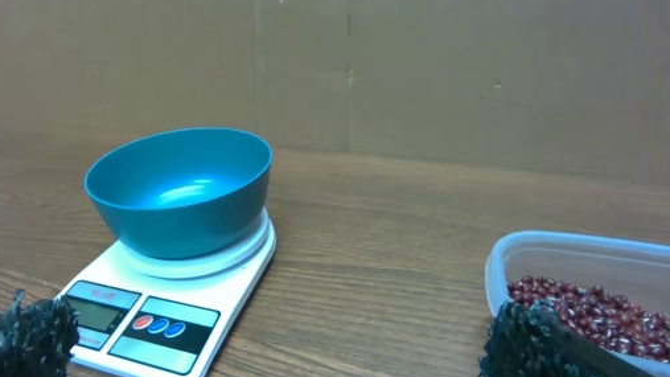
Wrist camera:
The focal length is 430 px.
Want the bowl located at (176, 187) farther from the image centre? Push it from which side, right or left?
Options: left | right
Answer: right
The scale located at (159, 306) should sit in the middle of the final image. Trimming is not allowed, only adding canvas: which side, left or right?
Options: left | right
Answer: left
